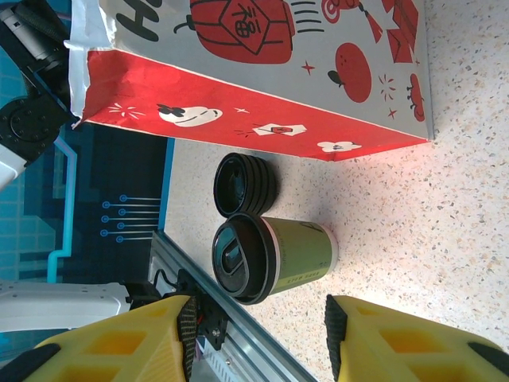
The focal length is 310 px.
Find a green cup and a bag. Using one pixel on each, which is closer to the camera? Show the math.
Green cup: at (264, 256), depth ≈ 27.5 cm
Bag: at (301, 79), depth ≈ 17.6 cm
Compare the depths: 17.6 < 27.5
Closer: bag
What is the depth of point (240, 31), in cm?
15.4
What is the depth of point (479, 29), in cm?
24.1
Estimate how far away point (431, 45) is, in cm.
27.1
